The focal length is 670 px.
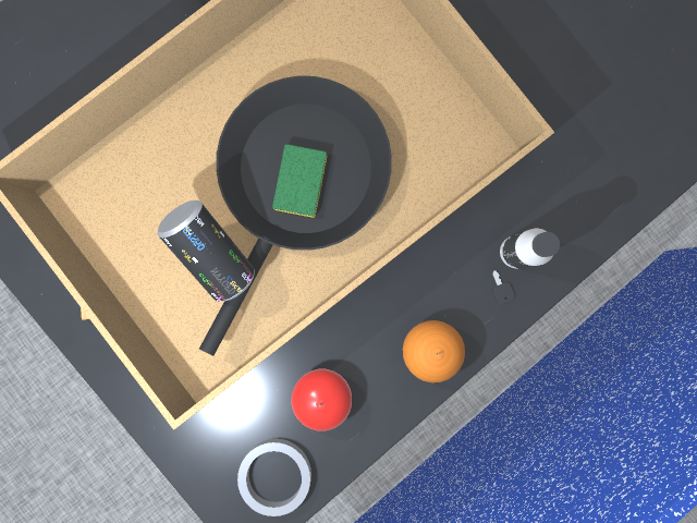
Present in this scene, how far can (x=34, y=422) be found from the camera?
67.48 inches

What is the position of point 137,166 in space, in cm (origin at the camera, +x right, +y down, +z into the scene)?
(-30.2, -13.6, 95.2)

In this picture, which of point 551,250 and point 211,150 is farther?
point 211,150

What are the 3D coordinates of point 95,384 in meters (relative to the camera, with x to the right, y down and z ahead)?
(-0.358, 0.173, 0.941)

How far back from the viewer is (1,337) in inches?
67.90

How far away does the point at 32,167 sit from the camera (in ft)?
2.906

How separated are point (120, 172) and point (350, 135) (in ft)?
1.092

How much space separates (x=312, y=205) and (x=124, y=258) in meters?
0.279

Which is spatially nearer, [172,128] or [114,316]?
[114,316]

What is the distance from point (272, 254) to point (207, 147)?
180 millimetres

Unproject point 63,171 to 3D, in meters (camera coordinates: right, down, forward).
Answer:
(-0.408, -0.129, 0.953)

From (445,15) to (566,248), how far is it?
362mm

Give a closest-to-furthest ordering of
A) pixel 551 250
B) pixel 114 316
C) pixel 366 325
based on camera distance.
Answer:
pixel 551 250, pixel 114 316, pixel 366 325

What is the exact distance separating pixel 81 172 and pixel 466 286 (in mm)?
574

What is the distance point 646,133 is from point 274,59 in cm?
54.3

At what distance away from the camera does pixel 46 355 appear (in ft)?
5.649

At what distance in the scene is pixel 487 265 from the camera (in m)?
0.946

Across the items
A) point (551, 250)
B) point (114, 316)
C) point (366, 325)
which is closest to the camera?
point (551, 250)

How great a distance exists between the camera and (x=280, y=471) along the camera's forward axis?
3.064ft

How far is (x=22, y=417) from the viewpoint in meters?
1.715

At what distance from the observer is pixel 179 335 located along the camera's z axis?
0.941 metres

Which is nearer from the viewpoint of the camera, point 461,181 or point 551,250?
point 551,250

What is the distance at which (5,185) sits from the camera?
2.826ft
